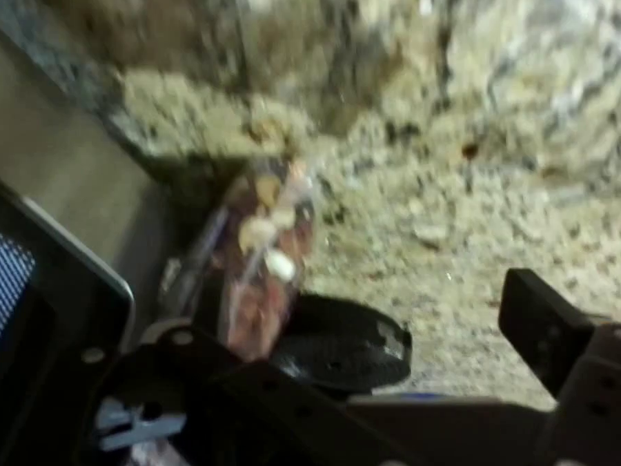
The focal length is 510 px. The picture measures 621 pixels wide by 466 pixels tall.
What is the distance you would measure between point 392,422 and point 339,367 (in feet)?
1.096

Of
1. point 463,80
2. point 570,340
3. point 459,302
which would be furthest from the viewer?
point 459,302

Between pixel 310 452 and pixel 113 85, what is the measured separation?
19.4 cm

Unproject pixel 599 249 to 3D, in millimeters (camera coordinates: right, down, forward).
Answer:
(153, 9, 282)

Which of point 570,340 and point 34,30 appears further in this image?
point 34,30

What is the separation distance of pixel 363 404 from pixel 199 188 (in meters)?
0.202

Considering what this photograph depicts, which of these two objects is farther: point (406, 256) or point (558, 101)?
point (406, 256)

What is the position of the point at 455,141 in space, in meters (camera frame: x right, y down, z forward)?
(0.062, -0.039, 0.223)

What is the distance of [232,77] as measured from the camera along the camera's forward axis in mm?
206

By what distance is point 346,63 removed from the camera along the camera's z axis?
0.635 ft

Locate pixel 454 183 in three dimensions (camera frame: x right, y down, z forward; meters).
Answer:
(0.068, -0.024, 0.248)

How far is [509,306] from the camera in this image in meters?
0.161

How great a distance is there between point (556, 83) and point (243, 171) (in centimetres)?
14.0

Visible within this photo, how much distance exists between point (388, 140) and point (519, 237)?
10.5 cm

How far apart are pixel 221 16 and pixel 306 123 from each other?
0.060 m

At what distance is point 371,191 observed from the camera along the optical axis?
261 mm

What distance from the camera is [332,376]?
0.440 meters

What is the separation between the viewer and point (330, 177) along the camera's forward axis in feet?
0.836

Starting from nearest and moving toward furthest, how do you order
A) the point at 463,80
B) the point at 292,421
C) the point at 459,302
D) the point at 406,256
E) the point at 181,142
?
the point at 292,421 → the point at 463,80 → the point at 181,142 → the point at 406,256 → the point at 459,302

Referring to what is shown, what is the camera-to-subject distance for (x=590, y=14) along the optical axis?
16.8 cm

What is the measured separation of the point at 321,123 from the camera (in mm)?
223

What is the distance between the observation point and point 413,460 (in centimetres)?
7.3

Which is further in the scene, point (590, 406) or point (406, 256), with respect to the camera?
point (406, 256)
